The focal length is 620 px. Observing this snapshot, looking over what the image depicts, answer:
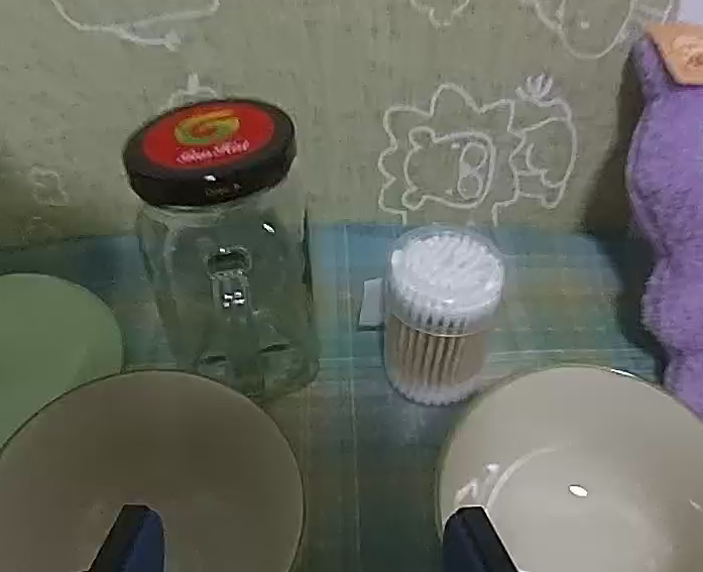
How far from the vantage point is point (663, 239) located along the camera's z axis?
30.5 centimetres

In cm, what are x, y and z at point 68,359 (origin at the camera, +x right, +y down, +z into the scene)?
(-15.4, 3.8, 31.1)

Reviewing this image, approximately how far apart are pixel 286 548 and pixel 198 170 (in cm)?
13.8

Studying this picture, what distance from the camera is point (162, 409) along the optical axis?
0.772 ft

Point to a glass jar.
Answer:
(225, 264)

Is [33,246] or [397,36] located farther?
[33,246]

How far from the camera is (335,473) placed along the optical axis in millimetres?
284

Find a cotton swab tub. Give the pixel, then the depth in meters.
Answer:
(441, 315), 0.271 meters

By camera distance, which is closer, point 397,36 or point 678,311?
point 678,311

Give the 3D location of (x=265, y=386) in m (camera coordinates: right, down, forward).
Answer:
(-0.042, 0.050, 0.304)

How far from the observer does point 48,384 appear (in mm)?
298

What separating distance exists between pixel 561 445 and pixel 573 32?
22.8cm

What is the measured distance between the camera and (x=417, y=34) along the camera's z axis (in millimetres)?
322

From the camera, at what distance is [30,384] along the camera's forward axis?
29.7cm

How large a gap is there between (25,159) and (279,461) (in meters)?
0.277

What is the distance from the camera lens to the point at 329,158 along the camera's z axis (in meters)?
0.373

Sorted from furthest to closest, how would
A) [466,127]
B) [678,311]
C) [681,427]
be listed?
1. [466,127]
2. [678,311]
3. [681,427]

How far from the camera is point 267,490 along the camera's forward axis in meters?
0.209

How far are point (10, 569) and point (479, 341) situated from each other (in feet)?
0.734
